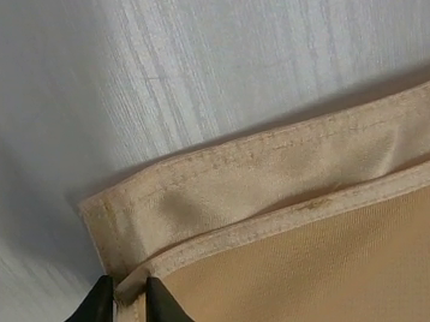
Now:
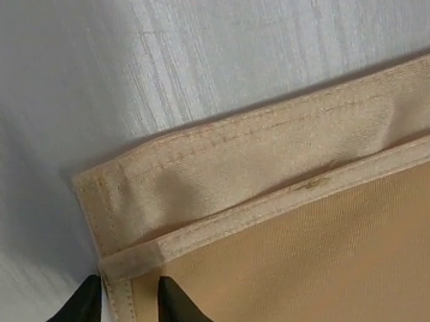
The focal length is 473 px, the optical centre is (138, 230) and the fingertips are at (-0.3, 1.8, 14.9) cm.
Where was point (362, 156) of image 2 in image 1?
[366, 180]
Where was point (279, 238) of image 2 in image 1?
[281, 252]
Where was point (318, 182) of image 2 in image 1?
[321, 203]
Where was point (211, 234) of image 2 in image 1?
[214, 247]
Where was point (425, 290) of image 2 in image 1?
out of view
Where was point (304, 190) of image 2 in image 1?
[306, 210]
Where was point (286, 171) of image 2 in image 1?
[288, 191]
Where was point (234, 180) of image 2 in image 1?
[237, 199]
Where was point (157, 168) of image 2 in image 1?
[161, 191]
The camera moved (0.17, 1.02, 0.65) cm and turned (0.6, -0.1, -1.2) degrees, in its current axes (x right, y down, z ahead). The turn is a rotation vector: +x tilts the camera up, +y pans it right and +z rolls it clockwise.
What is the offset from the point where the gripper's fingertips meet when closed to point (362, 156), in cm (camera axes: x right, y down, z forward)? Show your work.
In image 1: (366, 180)
Lens distortion: small
With the camera's turn undone = (366, 180) rotated by (-0.6, 0.1, 1.2) degrees = (368, 190)
Parallax in y = 190 - 156 = 34 px
Pixels from centre = 190 - 230 = -40 px
Depth = (focal length · move down - pixels from centre · move ahead) / parallax = (473 · 1.02 - (-40) · 0.65) / 34 = (482.46 - (-26)) / 34 = 508.46 / 34 = 15.0 cm
Right of the camera = (x - centre x) · depth / focal length = (362 - 138) · 15.0 / 473 = 7.1 cm
Down from the camera = (y - centre y) · depth / focal length = (156 - 230) · 15.0 / 473 = -2.3 cm
From the fingertips = (right, down, depth) - fingertips = (7.1, -2.3, 15.0) - (-0.3, 1.8, 14.9) = (7.4, -4.1, 0.1) cm
Between the fingers? no
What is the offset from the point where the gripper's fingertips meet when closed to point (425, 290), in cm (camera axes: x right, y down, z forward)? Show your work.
In image 1: out of view, so can't triangulate
Estimated depth ≈ 18.1 cm
Right of the camera = (x - centre x) · depth / focal length = (425 - 138) · 18.1 / 473 = 11.0 cm
Down from the camera = (y - centre y) · depth / focal length = (290 - 230) · 18.1 / 473 = 2.3 cm
From the fingertips = (right, down, depth) - fingertips = (11.0, 2.3, 18.1) - (-0.3, 1.8, 14.9) = (11.3, 0.5, 3.2) cm
Between the fingers? no
